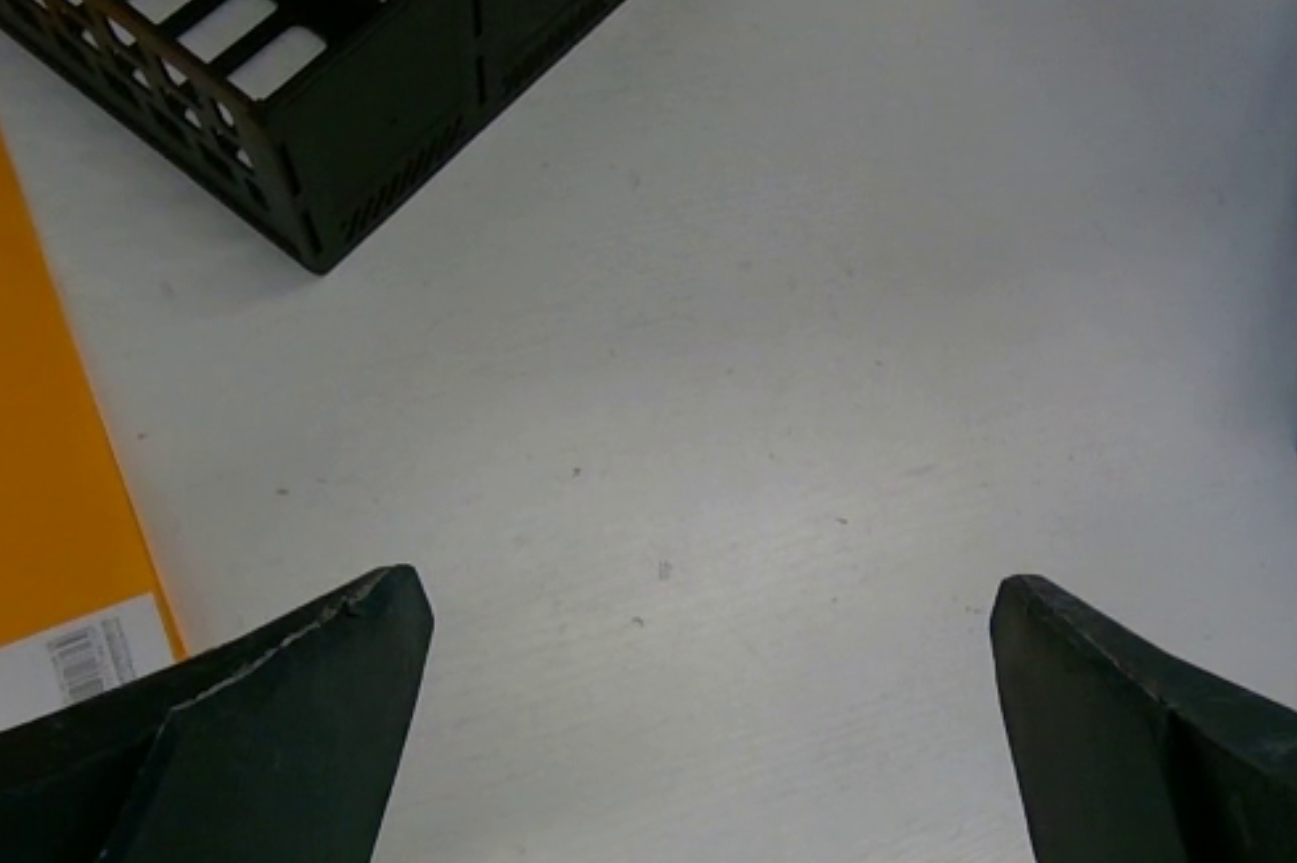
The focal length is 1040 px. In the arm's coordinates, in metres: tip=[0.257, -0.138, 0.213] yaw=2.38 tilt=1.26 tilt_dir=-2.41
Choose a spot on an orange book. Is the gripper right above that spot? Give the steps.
Orange book: pixel (41, 615)
Where the gripper would land: (590, 746)
Offset right in the picture ≈ -0.163 m
Offset up in the picture ≈ 0.031 m
Picture right, in the arm's axes = (cos(yaw), sin(yaw)) = (cos(2.38), sin(2.38)) = (-0.724, 0.690)
Picture up, in the arm's axes = (-sin(yaw), cos(yaw)) = (-0.690, -0.724)
Move = offset right * picture right + offset up * picture up = -0.163 * (-0.724, 0.690) + 0.031 * (-0.690, -0.724) = (0.097, -0.135) m
New position = tip + move = (0.257, -0.138) + (0.097, -0.135) = (0.354, -0.273) m
Distance to move = sqrt(0.097^2 + (-0.135)^2) = 0.166 m
Lined up (within 0.02 m)? 0.166 >= 0.02, so no
